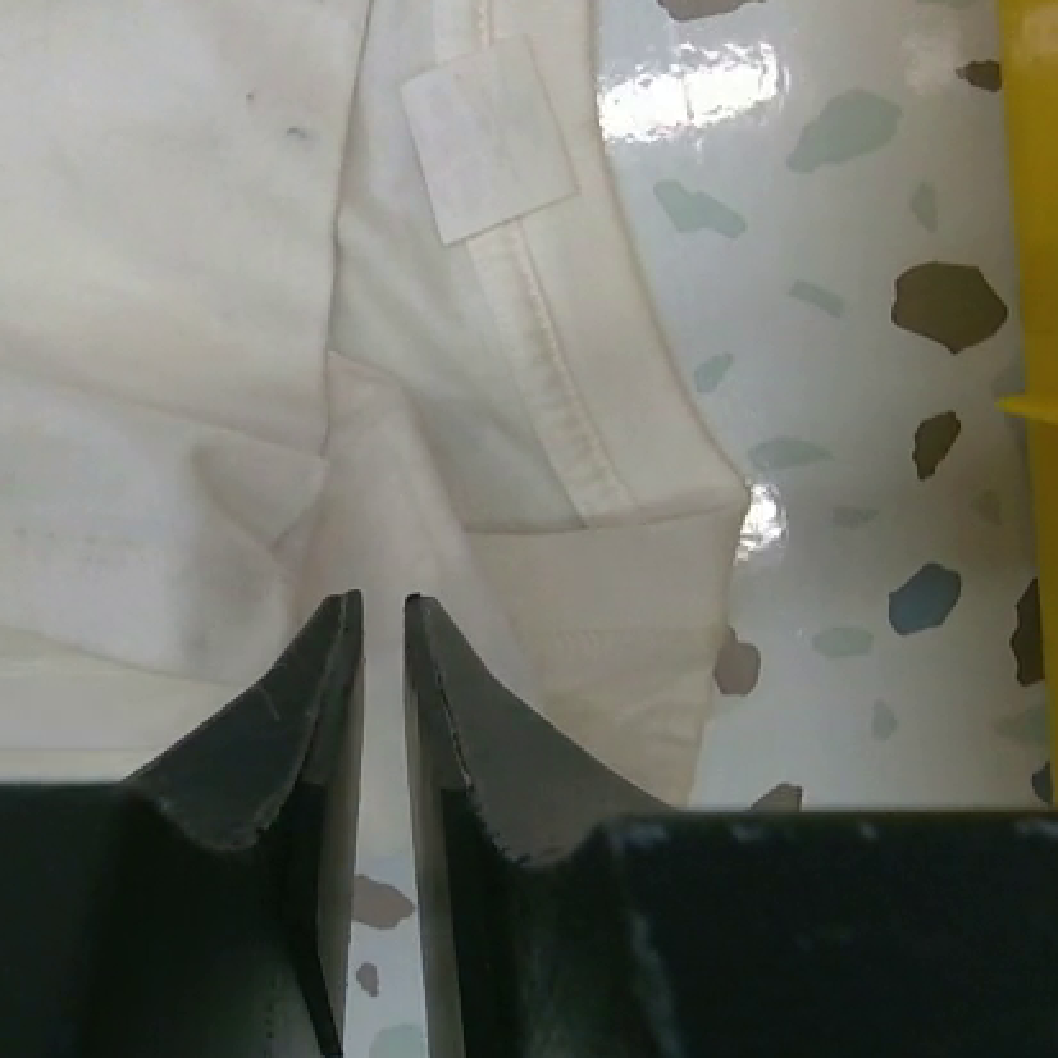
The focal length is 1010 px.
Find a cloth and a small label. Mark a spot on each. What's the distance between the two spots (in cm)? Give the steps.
Cloth: pixel (19, 331), depth ~ 19.8 cm
Small label: pixel (490, 149), depth ~ 18.9 cm
Difference in the image plane ~ 9.7 cm
Depth difference = 19.8 - 18.9 = 0.9 cm
Distance = sqrt(difference in the image plane**2 + depth difference**2) = sqrt(9.7**2 + 0.9**2) = 9.7 cm
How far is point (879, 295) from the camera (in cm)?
19.0
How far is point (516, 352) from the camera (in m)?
0.198
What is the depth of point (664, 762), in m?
0.212
